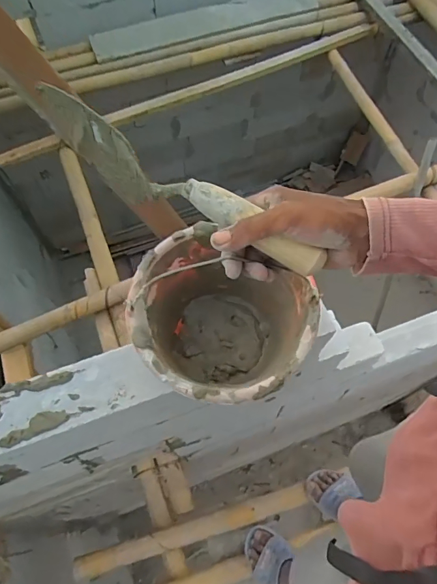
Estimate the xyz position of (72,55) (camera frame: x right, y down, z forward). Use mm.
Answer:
(-647, -1046, 1896)

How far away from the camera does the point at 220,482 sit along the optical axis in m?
2.622

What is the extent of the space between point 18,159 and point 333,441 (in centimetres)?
233.2

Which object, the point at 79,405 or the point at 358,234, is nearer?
the point at 358,234

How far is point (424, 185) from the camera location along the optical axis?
5.463 feet

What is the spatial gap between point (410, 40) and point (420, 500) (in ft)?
7.039

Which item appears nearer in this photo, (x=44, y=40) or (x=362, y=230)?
(x=362, y=230)

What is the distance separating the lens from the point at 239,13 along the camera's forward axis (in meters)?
2.015

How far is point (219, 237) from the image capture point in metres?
0.363

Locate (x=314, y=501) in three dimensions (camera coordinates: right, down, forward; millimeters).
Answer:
(256, 557, 1139)

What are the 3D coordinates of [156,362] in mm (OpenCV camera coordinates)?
(-75, 86, 521)

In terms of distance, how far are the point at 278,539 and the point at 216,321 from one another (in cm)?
71.7

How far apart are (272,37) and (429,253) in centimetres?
206.7

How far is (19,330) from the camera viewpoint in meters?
1.398

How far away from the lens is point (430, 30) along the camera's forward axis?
6.598ft

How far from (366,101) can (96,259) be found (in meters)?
1.396

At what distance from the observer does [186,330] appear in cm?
69.7

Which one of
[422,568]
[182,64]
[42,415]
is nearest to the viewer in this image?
[422,568]

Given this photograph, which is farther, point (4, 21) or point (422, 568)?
point (4, 21)

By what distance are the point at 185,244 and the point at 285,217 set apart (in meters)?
0.273

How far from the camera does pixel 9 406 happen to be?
64.2 centimetres

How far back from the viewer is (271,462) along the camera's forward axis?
8.622ft

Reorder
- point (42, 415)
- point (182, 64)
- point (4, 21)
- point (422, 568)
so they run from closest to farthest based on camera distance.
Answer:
1. point (422, 568)
2. point (42, 415)
3. point (4, 21)
4. point (182, 64)
